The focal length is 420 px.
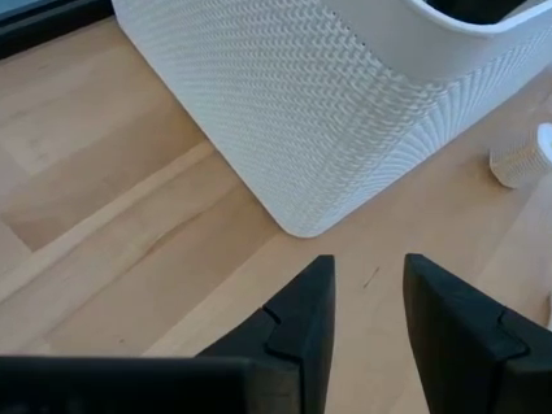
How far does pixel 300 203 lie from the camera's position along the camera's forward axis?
26.1 centimetres

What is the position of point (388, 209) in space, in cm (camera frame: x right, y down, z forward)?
(9.4, 0.2, 33.9)

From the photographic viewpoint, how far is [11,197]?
28.6 centimetres

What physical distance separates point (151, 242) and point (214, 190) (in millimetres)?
59

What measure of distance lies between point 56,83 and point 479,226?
1.180 feet

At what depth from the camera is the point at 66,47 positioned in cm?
35.0

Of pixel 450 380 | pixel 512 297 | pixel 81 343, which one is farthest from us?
pixel 512 297

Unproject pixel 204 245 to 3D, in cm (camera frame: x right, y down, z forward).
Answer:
(-4.8, 2.7, 29.6)

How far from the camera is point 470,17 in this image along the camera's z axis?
10.37 inches

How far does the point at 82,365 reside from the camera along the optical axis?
0.037 m

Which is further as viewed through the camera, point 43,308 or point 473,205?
point 473,205

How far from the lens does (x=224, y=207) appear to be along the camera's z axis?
31.2 cm

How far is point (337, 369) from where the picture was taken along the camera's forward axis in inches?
10.79

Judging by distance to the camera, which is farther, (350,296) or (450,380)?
(350,296)

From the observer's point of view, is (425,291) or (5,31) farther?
(5,31)

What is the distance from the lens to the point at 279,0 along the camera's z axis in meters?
0.169

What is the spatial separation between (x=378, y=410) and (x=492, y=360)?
0.240 meters

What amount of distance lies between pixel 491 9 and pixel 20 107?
0.331 m

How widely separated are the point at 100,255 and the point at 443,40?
240 mm

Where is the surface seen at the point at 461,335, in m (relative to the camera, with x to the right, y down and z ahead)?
(0.030, 0.021, 0.066)

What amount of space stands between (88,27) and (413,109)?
0.313 meters

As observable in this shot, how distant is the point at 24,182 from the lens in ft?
0.960

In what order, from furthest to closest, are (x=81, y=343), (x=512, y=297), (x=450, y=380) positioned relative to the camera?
(x=512, y=297) → (x=81, y=343) → (x=450, y=380)
